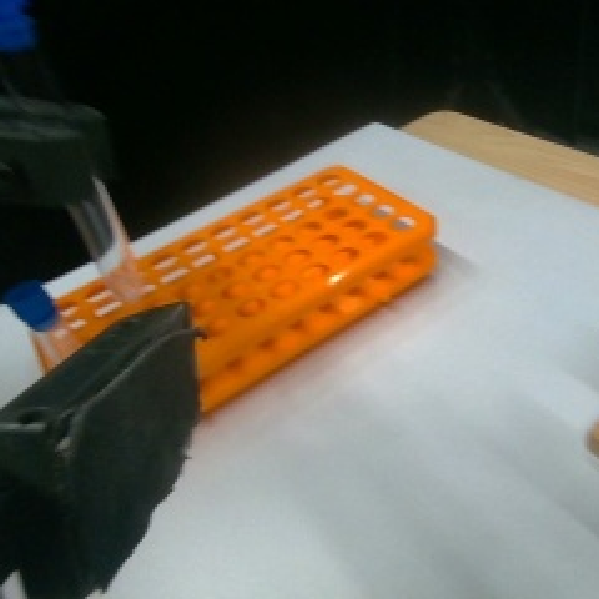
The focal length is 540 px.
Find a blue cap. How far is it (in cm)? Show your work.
Pixel: (26, 298)
Endpoints: (16, 286), (53, 323)
Size in the image = sqrt((53 - 16)^2 + (323 - 286)^2) = 52 px
True size: about 2.2 cm
Distance from the camera = focal length * true size / size in the image = 540 * 2.2 / 52 = 22.8 cm
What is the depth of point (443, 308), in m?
0.36
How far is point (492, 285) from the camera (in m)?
0.37
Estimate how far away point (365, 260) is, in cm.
33.2
